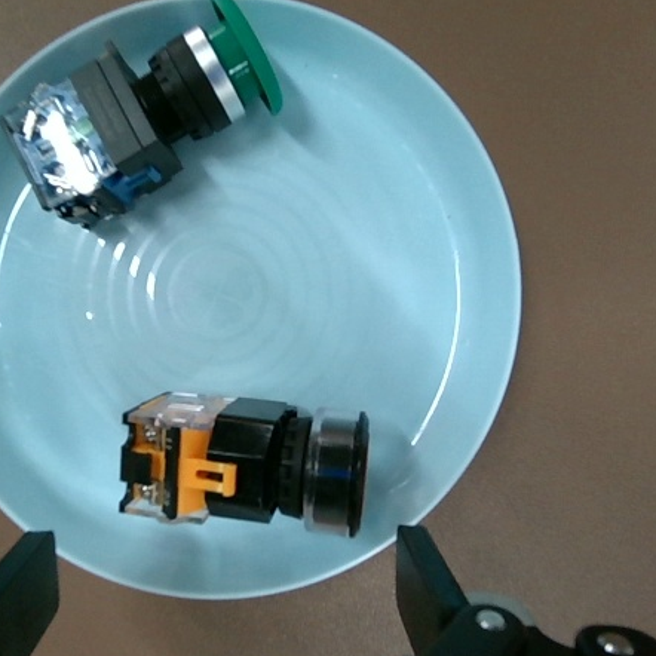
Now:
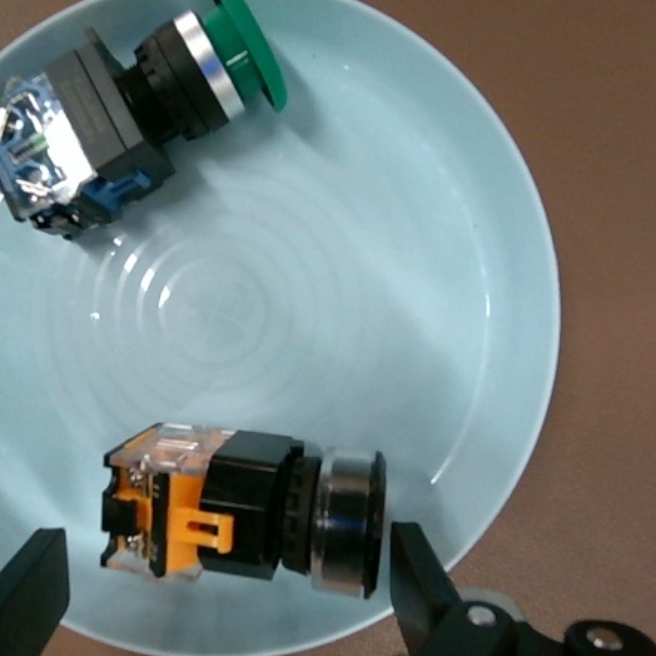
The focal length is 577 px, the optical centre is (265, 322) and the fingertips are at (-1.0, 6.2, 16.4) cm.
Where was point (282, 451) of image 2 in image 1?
[278, 413]
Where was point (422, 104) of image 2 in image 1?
[401, 109]
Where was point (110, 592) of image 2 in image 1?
[127, 539]
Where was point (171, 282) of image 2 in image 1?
[178, 267]
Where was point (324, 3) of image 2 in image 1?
[315, 20]
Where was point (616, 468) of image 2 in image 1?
[572, 431]
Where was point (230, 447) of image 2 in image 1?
[232, 409]
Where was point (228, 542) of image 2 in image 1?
[231, 487]
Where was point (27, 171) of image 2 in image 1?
[54, 166]
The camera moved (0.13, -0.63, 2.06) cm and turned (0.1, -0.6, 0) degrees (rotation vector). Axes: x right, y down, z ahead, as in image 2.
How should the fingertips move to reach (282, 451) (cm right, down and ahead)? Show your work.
Match in image 1: (278, 413)
Lens distortion: small
Corrected for the turn = (278, 413) rotated by (-0.1, 0.6, 0) degrees = (284, 414)
Disparity in y = 414 - 451 = -37 px
Pixels from centre = 414 - 322 = 92 px
Depth = (focal length * move down - pixels from centre * move ahead) / disparity = (577 * (-0.63) - 92 * 2.06) / (-37) = (-363.51 - 189.52) / (-37) = -553.03 / (-37) = 14.9 cm
Right of the camera = (x - centre x) * depth / focal length = (282 - 265) * 14.9 / 577 = 0.4 cm
Down from the camera = (y - centre y) * depth / focal length = (451 - 322) * 14.9 / 577 = 3.3 cm
Offset = (right, down, depth) - fingertips = (0.4, 3.3, 14.9) - (-1.0, 6.2, 16.4) = (1.4, -2.9, -1.5) cm
Between the fingers? no
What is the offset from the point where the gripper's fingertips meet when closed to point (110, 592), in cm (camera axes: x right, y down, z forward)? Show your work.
Match in image 1: (127, 539)
Lens distortion: small
Corrected for the turn = (127, 539) rotated by (-0.1, 0.6, 0) degrees = (133, 540)
Disparity in y = 540 - 592 = -52 px
Pixels from centre = 540 - 322 = 218 px
Depth = (focal length * move down - pixels from centre * move ahead) / disparity = (577 * (-0.63) - 218 * 2.06) / (-52) = (-363.51 - 449.08) / (-52) = -812.59 / (-52) = 15.6 cm
Right of the camera = (x - centre x) * depth / focal length = (110 - 265) * 15.6 / 577 = -4.2 cm
Down from the camera = (y - centre y) * depth / focal length = (592 - 322) * 15.6 / 577 = 7.3 cm
Offset = (right, down, depth) - fingertips = (-4.2, 7.3, 15.6) - (-1.0, 6.2, 16.4) = (-3.2, 1.1, -0.8) cm
Between the fingers? maybe
